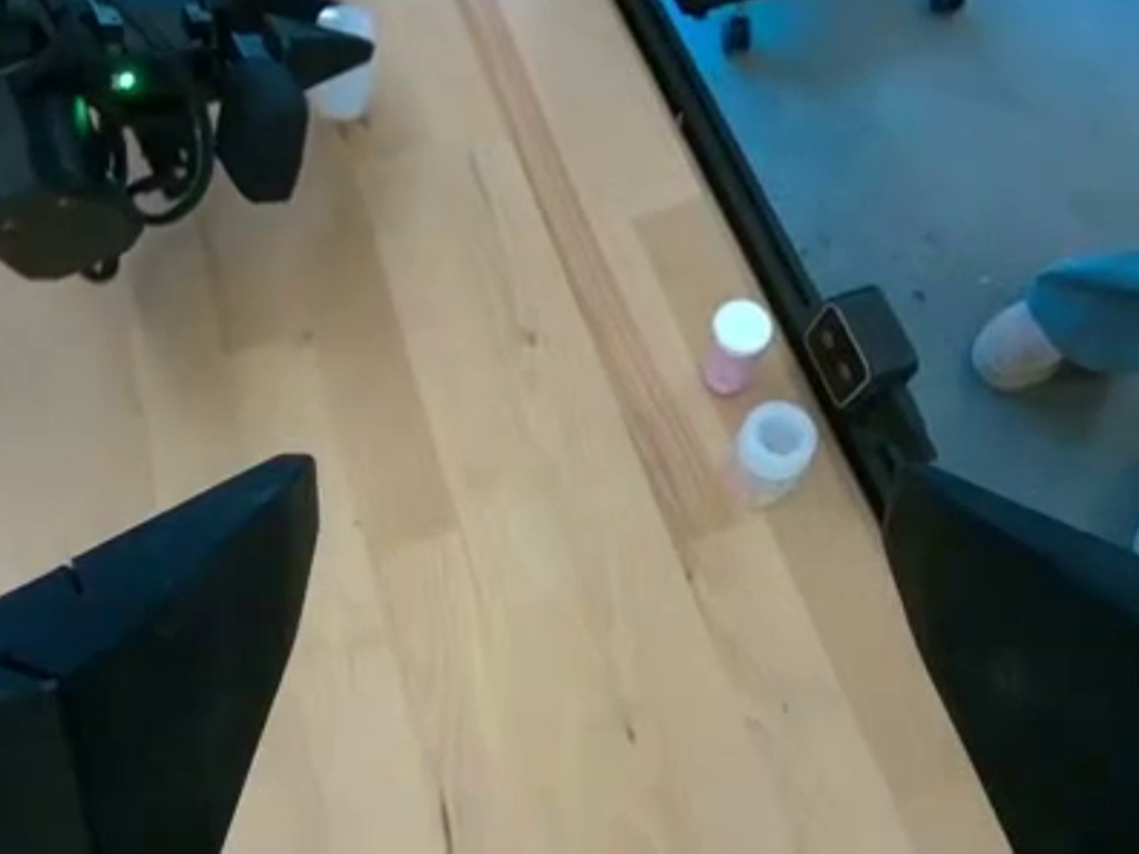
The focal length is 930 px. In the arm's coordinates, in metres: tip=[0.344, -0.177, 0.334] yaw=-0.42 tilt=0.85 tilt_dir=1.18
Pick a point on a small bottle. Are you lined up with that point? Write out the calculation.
Small bottle: pixel (737, 323)
Where the gripper would land if lowered vertically: (575, 762)
Error right in the picture ~ 0.078 m
Error up in the picture ~ 0.177 m
Picture right, in the arm's axes = (cos(yaw), sin(yaw)) = (cos(-0.42), sin(-0.42)) = (0.913, -0.408)
Picture up, in the arm's axes = (-sin(yaw), cos(yaw)) = (0.408, 0.913)
Move = error right * picture right + error up * picture up = 0.078 * (0.913, -0.408) + 0.177 * (0.408, 0.913) = (0.143, 0.130) m
Target = tip + move = (0.344, -0.177) + (0.143, 0.130) = (0.487, -0.047) m
Distance to move = sqrt(0.143**2 + 0.130**2) = 0.193 m
Lined up (within 0.02 m)? 0.193 >= 0.02, so no
